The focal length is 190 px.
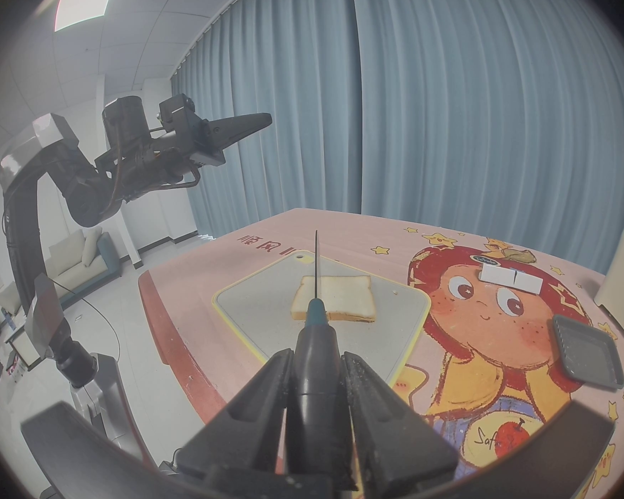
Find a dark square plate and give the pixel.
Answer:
[587,353]

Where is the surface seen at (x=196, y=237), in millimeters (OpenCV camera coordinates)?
(-2053, -226, 3015)

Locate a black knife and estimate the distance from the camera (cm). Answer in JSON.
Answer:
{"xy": [316, 271], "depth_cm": 29.1}

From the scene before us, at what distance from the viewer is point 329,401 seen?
0.194ft

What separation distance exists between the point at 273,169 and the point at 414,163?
3.478 feet

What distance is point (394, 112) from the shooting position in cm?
77.8

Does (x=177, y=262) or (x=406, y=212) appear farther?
(x=406, y=212)

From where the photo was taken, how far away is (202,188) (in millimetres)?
2347

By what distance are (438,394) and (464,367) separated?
0.141ft

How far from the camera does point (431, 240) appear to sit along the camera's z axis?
1.244 ft

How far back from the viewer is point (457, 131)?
0.635m

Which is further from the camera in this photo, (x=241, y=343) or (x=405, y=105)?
(x=405, y=105)

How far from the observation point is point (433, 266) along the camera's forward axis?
0.936ft

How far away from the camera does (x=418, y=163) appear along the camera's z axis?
2.743 ft

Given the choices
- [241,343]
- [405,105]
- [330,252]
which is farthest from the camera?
[405,105]

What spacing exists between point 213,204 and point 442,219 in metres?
2.521

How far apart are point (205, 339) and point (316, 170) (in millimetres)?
1217

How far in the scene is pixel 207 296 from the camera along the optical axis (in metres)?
0.263

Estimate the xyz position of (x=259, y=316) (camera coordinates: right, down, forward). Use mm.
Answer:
(-66, 83, 219)
